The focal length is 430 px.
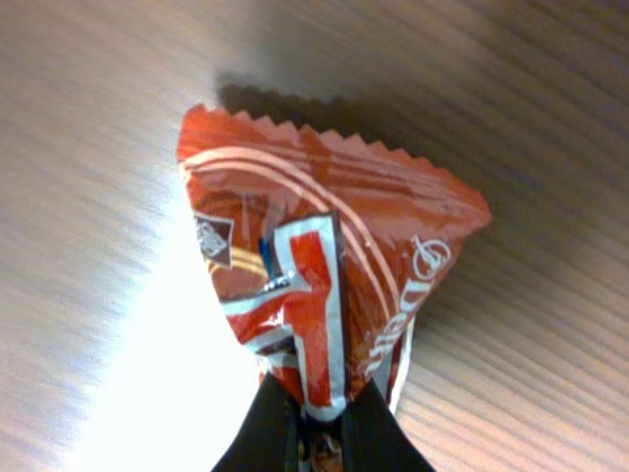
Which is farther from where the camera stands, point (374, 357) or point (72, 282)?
point (72, 282)

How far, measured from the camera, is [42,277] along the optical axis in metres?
0.101

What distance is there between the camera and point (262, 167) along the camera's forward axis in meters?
0.075

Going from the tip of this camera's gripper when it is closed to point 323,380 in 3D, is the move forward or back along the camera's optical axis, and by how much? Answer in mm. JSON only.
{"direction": "back", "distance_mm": 21}

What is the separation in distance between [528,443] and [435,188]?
0.238 feet

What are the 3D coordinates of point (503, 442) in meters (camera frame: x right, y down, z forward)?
(0.047, 0.052, 0.106)

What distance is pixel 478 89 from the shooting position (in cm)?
7.8

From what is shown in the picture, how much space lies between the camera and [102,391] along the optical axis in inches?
4.40

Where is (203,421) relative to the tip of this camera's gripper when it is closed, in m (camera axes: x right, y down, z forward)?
(-0.028, 0.015, 0.018)

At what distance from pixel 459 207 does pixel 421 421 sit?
0.058 m

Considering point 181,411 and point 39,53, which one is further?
point 181,411

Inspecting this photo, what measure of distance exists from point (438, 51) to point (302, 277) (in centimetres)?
4.7

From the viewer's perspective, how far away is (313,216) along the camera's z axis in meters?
0.074

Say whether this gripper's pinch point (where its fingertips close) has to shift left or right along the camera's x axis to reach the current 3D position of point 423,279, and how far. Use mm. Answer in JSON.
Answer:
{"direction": "right", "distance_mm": 22}

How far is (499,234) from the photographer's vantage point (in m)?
0.088

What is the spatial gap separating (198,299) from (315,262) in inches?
1.51

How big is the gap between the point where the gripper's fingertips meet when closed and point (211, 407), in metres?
0.031

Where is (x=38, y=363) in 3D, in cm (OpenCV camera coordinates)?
(-7.3, 3.4, 11.1)

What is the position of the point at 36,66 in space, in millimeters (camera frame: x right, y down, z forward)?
(-56, -34, 84)

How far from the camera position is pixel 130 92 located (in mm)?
84

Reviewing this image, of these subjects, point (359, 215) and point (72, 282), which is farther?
point (72, 282)

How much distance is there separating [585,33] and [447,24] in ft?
0.077

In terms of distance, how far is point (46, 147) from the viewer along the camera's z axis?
0.089 meters

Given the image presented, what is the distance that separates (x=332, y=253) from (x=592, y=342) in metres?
0.065

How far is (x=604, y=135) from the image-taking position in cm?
7.9
